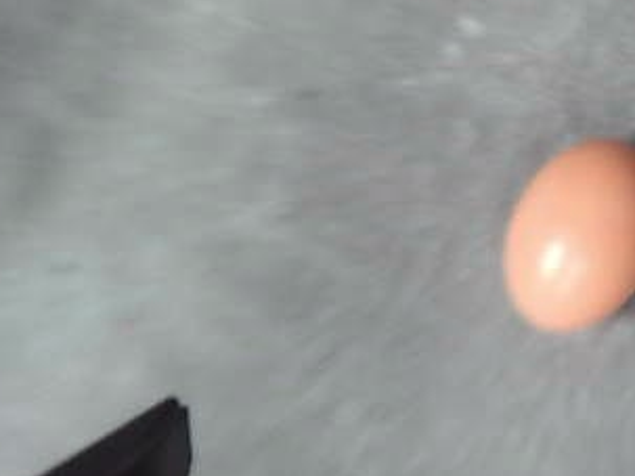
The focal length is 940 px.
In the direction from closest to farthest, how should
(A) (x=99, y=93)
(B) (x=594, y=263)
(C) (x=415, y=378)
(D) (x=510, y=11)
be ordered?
(B) (x=594, y=263) → (C) (x=415, y=378) → (D) (x=510, y=11) → (A) (x=99, y=93)

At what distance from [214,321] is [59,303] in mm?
76

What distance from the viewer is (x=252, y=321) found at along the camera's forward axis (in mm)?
348

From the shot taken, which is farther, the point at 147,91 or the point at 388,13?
the point at 147,91

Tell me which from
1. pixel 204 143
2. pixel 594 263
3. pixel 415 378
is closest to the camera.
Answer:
pixel 594 263

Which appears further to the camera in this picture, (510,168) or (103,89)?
(103,89)

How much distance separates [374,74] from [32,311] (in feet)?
0.55

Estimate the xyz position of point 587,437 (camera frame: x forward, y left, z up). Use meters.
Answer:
(0.276, -0.080, -0.060)

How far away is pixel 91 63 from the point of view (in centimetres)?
43.1

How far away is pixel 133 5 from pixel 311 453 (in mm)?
221

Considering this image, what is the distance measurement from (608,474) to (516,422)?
0.106ft

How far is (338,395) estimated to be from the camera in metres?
0.32

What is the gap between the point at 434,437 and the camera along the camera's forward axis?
30.0 cm

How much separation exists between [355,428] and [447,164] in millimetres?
95

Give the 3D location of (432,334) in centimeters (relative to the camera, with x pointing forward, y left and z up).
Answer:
(31.1, -3.8, -3.2)

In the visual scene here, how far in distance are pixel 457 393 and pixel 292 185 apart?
105 mm

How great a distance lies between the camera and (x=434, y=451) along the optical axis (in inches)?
11.76

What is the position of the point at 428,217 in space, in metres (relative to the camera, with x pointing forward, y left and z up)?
(0.325, -0.038, 0.007)

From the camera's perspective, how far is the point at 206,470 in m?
0.34

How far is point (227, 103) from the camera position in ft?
1.27

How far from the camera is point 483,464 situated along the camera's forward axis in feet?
0.95

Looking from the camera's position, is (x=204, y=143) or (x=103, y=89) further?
(x=103, y=89)

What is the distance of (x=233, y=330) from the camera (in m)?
0.35
